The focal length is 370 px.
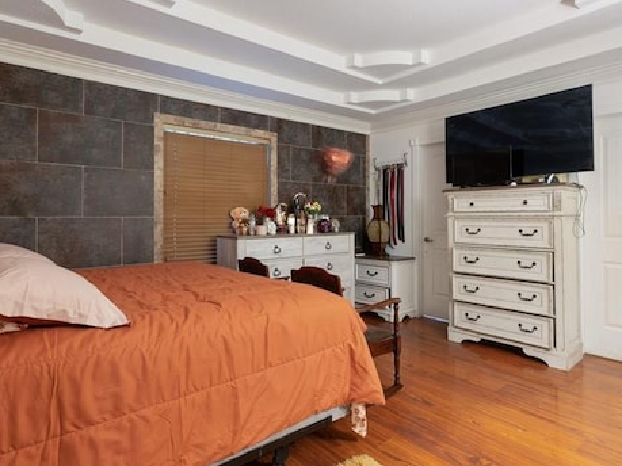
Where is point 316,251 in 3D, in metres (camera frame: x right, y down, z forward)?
(0.04, 0.19, 3.97)

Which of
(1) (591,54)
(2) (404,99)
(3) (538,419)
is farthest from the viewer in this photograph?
(2) (404,99)

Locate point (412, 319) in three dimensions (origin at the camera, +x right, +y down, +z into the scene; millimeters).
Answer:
(1210, 1032, 4646)

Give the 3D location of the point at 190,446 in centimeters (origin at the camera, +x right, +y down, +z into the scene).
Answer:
(-46, 80, 139)

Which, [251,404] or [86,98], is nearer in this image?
[251,404]

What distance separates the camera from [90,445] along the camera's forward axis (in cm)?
116

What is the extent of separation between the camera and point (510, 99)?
12.5 feet

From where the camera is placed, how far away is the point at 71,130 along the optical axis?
2726 mm

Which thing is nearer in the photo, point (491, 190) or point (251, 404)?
point (251, 404)

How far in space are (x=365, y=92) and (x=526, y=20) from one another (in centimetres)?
164

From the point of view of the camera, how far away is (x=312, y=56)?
323 centimetres

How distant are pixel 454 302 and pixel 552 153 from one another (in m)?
1.61

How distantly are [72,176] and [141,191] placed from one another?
549 millimetres

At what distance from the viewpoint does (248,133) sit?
152 inches

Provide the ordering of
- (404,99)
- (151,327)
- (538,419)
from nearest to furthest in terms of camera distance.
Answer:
1. (151,327)
2. (538,419)
3. (404,99)

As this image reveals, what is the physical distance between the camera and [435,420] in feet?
7.76

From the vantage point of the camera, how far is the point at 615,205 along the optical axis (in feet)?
11.1

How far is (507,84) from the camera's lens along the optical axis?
359 centimetres

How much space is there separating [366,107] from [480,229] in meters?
1.90

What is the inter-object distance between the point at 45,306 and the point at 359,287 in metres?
3.90

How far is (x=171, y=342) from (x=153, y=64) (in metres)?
2.45

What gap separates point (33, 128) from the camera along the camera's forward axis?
101 inches
